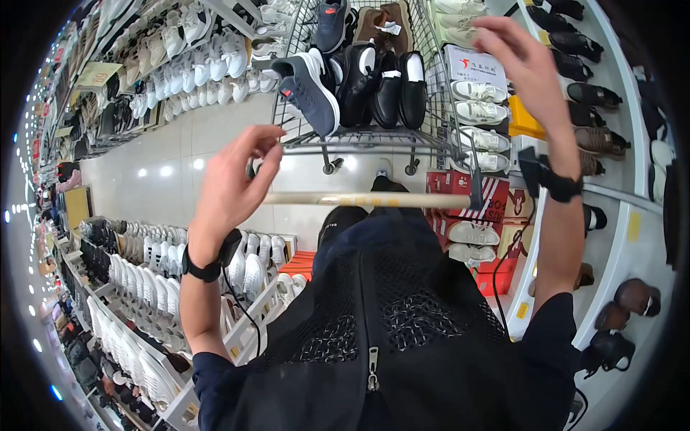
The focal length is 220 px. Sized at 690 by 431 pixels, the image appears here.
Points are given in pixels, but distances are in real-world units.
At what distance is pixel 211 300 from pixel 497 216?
1.154 m

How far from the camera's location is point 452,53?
2.515 feet

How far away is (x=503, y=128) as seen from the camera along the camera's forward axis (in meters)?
0.791

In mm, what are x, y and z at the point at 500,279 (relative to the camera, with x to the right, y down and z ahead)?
(1016, 420, 1138)

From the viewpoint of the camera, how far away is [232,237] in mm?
291

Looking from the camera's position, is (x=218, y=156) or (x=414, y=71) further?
(x=414, y=71)

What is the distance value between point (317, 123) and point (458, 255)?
82.7 cm

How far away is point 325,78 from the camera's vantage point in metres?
0.516

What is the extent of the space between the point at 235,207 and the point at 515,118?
45.00 inches

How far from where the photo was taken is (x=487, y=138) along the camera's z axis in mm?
735

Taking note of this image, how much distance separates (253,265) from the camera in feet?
3.485

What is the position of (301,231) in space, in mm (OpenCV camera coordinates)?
(-304, 119, 1561)

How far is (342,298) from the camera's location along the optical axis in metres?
0.256

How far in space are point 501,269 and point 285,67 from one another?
59.46 inches

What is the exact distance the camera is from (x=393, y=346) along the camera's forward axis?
173 millimetres

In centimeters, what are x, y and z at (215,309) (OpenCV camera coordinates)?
(-21.2, 15.6, 29.5)

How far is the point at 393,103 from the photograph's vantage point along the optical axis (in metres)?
0.621

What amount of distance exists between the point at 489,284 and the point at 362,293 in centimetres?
134.3

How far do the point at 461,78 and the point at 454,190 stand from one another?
540mm
